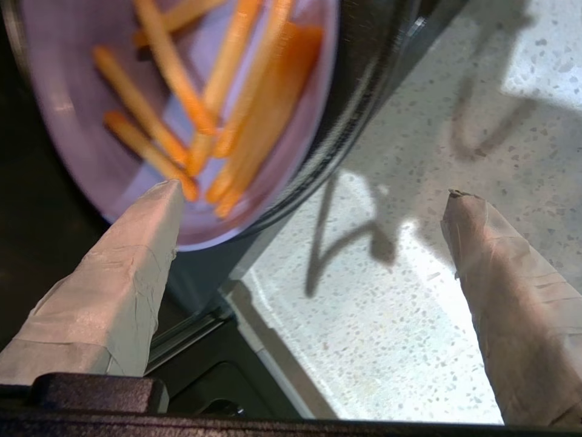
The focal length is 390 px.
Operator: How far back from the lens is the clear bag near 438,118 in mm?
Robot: There isn't a clear bag in this view.
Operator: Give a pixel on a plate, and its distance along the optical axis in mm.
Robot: 70,121, 227 mm
